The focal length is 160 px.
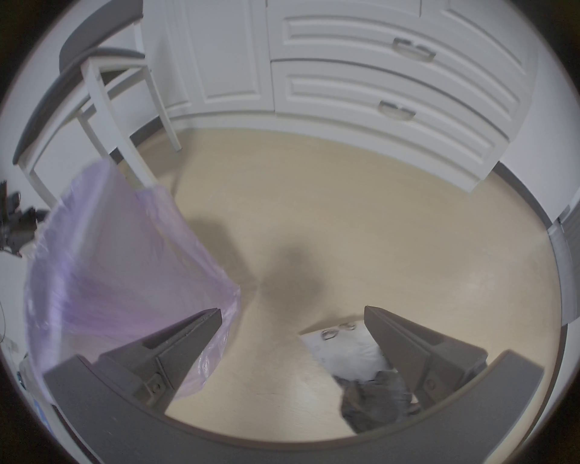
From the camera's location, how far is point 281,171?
1.383ft

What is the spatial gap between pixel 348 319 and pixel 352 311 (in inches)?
0.57

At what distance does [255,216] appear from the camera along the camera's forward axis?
34.1cm

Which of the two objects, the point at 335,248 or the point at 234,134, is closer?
the point at 335,248

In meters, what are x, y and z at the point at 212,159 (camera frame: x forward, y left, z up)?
(0.482, 0.267, 0.253)

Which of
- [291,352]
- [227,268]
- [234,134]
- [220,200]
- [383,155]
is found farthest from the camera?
[234,134]

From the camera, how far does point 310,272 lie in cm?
27.2

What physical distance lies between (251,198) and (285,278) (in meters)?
0.209

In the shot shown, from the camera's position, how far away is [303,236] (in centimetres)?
31.0

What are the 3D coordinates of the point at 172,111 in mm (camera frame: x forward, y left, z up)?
(600, 651, 666)

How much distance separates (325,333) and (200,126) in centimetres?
98.7

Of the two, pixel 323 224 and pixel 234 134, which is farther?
pixel 234 134

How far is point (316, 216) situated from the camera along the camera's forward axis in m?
0.335

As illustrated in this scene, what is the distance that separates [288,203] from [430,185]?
0.462 metres

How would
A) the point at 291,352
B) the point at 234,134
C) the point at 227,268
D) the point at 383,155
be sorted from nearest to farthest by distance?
the point at 291,352, the point at 227,268, the point at 383,155, the point at 234,134

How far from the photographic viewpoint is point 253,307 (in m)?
0.243

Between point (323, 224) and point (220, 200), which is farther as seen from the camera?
point (220, 200)

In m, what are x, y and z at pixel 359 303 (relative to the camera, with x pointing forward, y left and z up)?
(0.238, -0.118, -0.119)

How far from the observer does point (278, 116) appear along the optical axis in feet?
1.657

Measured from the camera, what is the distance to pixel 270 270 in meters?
0.277

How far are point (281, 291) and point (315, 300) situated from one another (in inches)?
2.30

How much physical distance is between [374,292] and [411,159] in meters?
0.477

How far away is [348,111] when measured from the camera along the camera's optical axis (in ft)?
1.286
